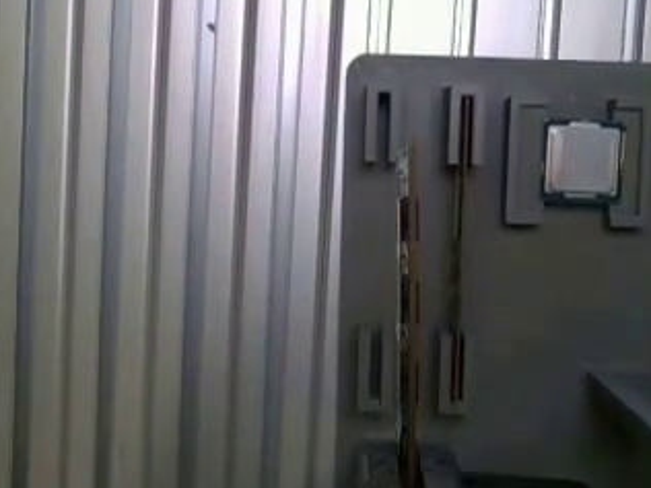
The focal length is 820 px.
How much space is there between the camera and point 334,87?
371mm

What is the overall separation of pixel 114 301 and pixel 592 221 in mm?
224

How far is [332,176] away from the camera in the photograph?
1.227 feet

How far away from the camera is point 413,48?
0.368 meters

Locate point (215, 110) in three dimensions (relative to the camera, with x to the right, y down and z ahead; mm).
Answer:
(-50, -61, 373)

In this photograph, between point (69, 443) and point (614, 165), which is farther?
point (69, 443)

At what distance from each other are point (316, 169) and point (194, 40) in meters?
0.081

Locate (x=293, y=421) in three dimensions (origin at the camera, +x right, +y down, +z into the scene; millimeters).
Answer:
(-15, 83, 387)

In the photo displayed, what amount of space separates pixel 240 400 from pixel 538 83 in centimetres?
20.1

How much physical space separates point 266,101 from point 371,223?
74 mm

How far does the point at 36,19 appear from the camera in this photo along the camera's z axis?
0.372m

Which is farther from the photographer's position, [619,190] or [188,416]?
[188,416]

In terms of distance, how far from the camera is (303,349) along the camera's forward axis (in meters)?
0.384

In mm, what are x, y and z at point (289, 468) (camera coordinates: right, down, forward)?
(-17, 106, 390)

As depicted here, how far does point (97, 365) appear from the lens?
0.386m

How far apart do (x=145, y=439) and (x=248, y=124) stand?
156 millimetres

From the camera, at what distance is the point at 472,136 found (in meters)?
0.357

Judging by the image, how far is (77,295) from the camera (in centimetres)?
38.3

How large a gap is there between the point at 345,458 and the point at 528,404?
3.51 inches

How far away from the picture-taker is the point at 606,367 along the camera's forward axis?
0.375 meters
